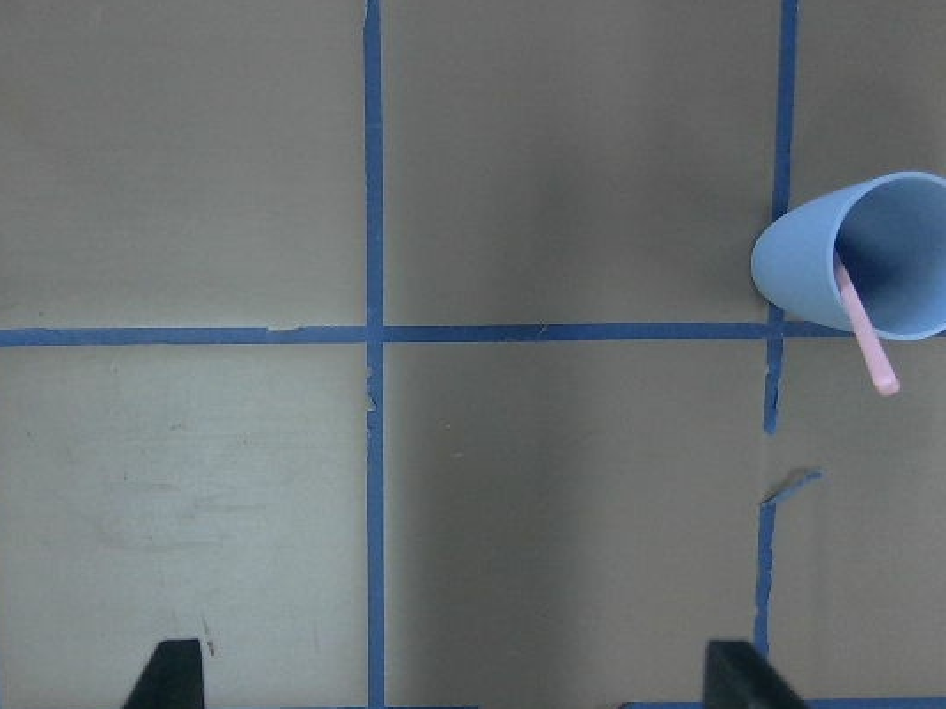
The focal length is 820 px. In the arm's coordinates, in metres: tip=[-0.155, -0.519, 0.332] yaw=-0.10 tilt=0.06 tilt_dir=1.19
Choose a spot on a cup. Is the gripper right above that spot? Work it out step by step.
Cup: at (884, 224)
Going straight down, the gripper lands at: (400, 430)
Offset right in the picture ~ 0.260 m
Offset up in the picture ~ 0.112 m
Picture right, in the arm's axes = (cos(yaw), sin(yaw)) = (cos(-0.10), sin(-0.10)) = (0.995, -0.100)
Picture up, in the arm's axes = (-sin(yaw), cos(yaw)) = (0.100, 0.995)
Move = offset right * picture right + offset up * picture up = 0.260 * (0.995, -0.100) + 0.112 * (0.100, 0.995) = (0.270, 0.085) m
Target = tip + move = (-0.155, -0.519) + (0.270, 0.085) = (0.115, -0.434) m
Distance to move = sqrt(0.270**2 + 0.085**2) = 0.283 m
Lined up (within 0.02 m)? 0.283 >= 0.02, so no
